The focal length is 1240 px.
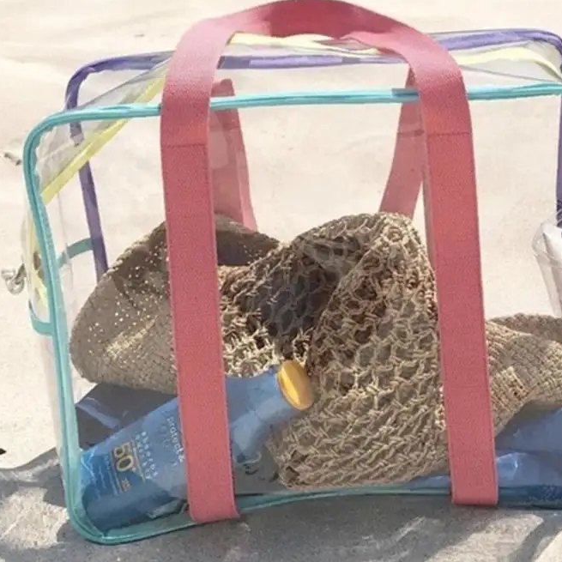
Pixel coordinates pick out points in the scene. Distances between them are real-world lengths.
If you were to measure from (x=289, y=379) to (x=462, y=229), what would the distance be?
0.24 metres

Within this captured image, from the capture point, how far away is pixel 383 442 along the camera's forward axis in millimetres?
1281

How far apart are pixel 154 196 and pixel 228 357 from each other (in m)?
0.49

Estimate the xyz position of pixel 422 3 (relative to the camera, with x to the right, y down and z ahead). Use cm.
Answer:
(35, -68, 300)

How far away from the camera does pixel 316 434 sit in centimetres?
128

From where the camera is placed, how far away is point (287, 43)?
55.3 inches

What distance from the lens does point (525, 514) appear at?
1335 mm

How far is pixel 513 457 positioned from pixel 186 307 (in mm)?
402

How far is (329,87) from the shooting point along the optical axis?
61.7 inches

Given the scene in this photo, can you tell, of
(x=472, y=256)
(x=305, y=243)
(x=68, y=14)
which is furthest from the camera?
(x=68, y=14)

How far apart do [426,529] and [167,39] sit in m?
1.88

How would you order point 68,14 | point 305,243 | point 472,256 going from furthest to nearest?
point 68,14, point 305,243, point 472,256

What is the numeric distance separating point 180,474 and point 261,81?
0.68 meters

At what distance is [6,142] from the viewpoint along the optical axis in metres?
2.54

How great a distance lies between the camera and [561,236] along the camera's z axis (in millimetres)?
1538

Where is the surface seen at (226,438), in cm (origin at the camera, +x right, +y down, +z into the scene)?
(-5, 16, 126)

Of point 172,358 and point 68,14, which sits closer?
point 172,358

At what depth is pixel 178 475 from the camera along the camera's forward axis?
1.32 metres

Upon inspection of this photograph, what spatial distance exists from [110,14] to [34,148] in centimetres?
203

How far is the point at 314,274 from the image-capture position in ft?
4.68

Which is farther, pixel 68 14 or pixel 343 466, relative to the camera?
pixel 68 14

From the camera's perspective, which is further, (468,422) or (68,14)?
(68,14)

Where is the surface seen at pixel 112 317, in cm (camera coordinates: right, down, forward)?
(-20, 4, 146)
